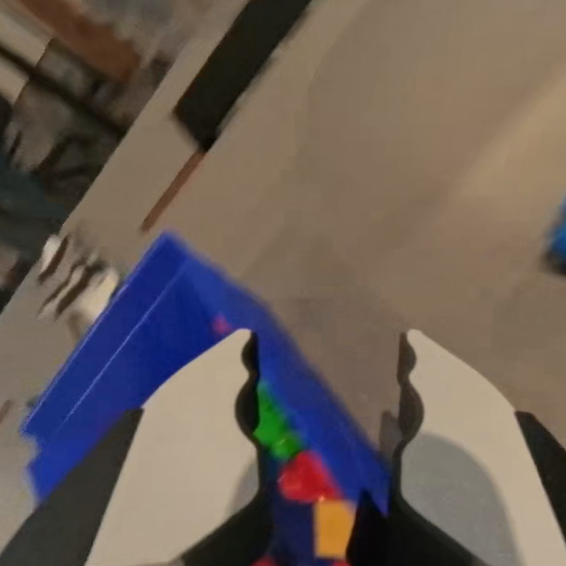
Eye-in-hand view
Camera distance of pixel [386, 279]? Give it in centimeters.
The depth is 29.7 centimeters.
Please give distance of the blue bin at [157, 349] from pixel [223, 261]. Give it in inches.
Approximately 4.5 inches.
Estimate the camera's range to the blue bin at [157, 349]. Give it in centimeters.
I'd estimate 34.5 centimeters.
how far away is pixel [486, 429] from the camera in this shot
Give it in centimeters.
Around 7.9 centimeters.
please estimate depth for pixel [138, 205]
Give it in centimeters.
That's 54.6 centimeters.
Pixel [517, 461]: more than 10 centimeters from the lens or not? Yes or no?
No
